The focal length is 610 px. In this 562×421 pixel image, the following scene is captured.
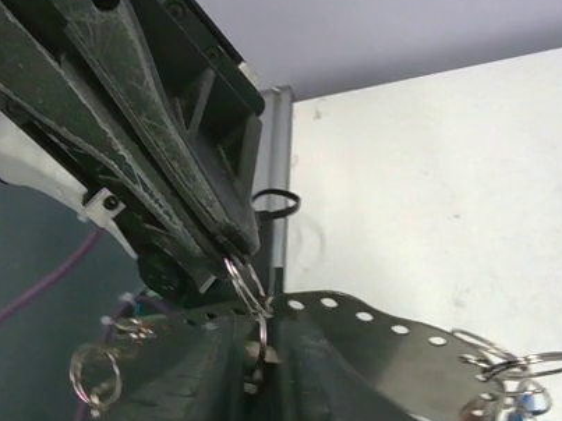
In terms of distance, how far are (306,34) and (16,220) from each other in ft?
1.240

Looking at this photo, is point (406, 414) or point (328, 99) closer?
point (406, 414)

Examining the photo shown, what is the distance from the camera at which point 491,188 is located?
1.709 ft

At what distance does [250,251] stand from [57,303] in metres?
0.473

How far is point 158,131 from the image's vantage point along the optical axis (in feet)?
0.511

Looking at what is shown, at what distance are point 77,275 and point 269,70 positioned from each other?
299mm

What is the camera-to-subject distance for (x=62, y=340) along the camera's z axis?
53.6 centimetres

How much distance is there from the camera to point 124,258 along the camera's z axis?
585 mm

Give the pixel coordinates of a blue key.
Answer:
[525, 402]

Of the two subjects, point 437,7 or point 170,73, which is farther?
point 437,7

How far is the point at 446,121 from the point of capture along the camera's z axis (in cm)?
59.2

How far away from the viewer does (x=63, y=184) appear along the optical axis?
18.45 inches

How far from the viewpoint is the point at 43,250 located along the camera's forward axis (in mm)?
629

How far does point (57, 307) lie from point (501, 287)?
0.396 metres

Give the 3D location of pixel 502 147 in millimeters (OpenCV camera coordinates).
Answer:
(199, -56, 551)

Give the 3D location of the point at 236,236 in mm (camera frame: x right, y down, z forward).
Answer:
(-11, 7, 150)

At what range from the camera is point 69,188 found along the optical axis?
0.468m

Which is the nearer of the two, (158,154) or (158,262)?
(158,154)
